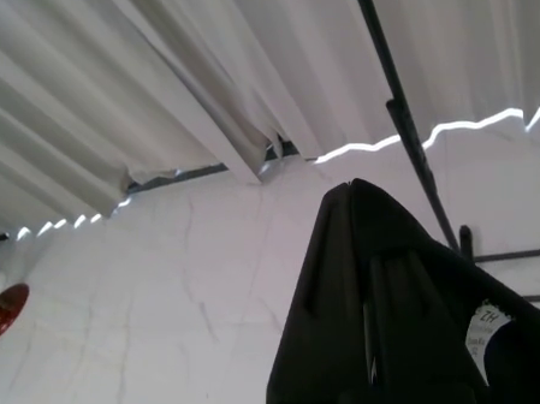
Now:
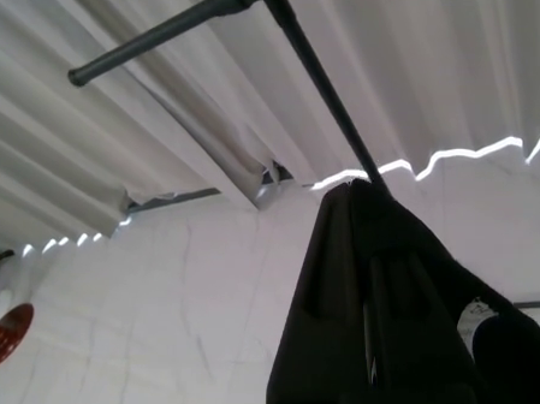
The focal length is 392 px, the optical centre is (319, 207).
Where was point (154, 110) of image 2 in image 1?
[165, 75]
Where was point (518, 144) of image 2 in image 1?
[518, 115]
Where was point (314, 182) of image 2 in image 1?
[318, 155]
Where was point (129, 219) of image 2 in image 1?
[128, 200]
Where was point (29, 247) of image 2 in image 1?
[24, 230]
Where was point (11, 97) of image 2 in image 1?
[21, 65]
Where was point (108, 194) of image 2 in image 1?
[110, 173]
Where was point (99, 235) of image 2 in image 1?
[98, 215]
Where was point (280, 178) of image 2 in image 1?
[284, 154]
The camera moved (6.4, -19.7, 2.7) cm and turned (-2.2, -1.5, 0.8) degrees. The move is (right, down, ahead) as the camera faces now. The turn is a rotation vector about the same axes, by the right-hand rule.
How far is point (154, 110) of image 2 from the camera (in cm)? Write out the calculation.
Match in image 1: (165, 75)
Lens distortion: small
With the camera's turn undone = (165, 75) rotated by (2.2, 1.5, -0.8) degrees = (173, 62)
Disparity in y = 62 - 110 = -48 px
Pixels from centre = 62 - 207 = -145 px
Depth = (focal length · move down - pixels from centre · move ahead) / disparity = (392 · (-19.7) - (-145) · 2.7) / (-48) = (-7722.4 - (-391.5)) / (-48) = -7330.9 / (-48) = 152.7 cm
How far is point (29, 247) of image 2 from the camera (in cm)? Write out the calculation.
Match in image 1: (24, 230)
Lens distortion: small
With the camera's turn undone = (24, 230) rotated by (2.2, 1.5, -0.8) degrees = (40, 219)
Disparity in y = 219 - 247 = -28 px
Pixels from centre = 219 - 207 = 12 px
Depth = (focal length · move down - pixels from centre · move ahead) / disparity = (392 · (-19.7) - 12 · 2.7) / (-28) = (-7722.4 - 32.4) / (-28) = -7754.8 / (-28) = 277.0 cm
